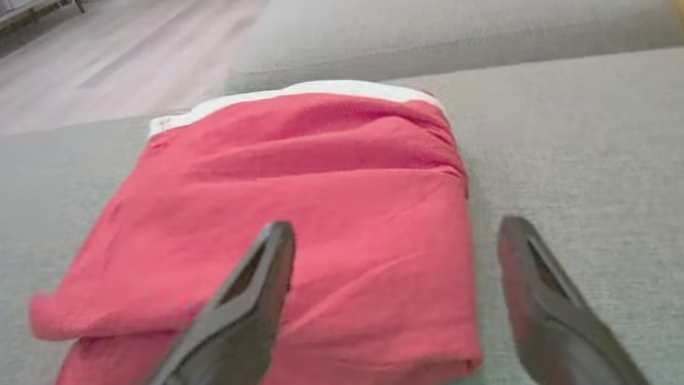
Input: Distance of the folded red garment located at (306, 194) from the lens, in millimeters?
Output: Maybe 196 millimeters.
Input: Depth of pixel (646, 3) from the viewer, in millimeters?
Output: The depth is 542 millimeters.
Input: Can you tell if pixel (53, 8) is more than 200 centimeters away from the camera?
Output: Yes
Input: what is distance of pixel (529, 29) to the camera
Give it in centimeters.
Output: 54.5 centimeters, roughly.
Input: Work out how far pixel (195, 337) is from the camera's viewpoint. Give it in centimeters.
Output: About 8.3 centimeters.
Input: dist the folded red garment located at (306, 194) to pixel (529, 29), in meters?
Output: approx 0.452 meters
